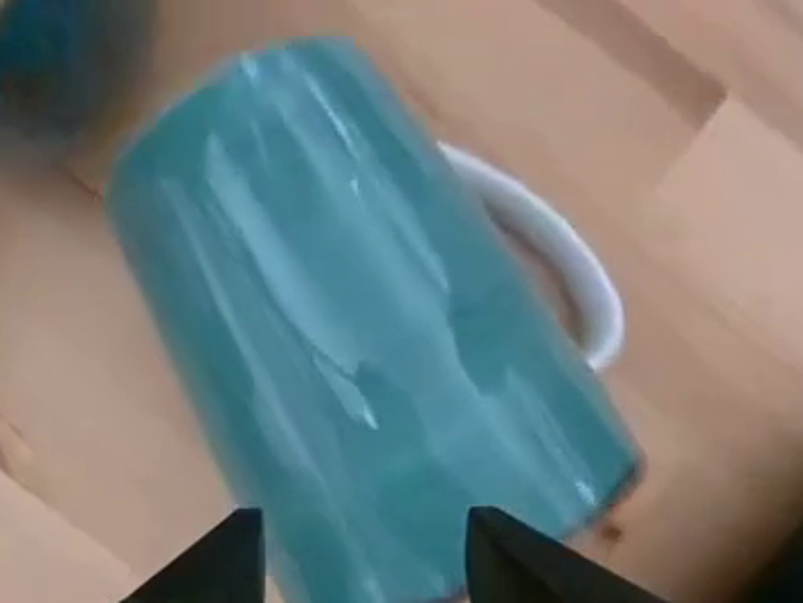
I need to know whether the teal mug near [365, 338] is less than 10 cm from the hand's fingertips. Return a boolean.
True

